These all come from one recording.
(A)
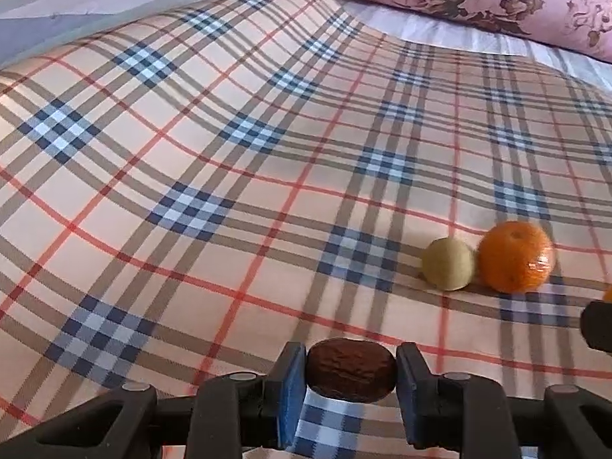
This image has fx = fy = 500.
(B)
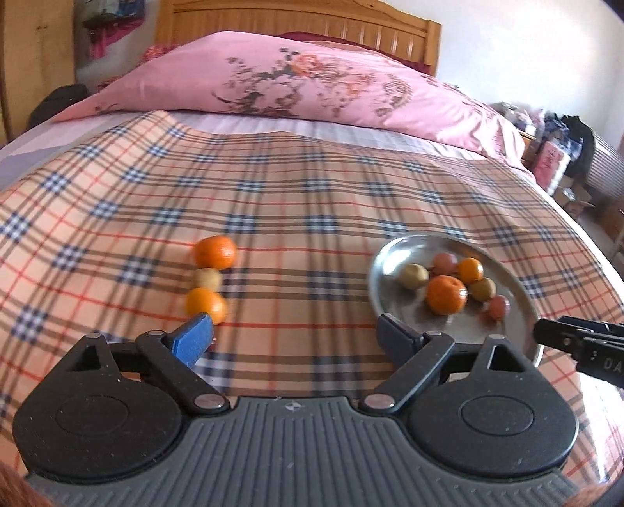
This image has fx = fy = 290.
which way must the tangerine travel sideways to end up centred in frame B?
right
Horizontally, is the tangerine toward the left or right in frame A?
right
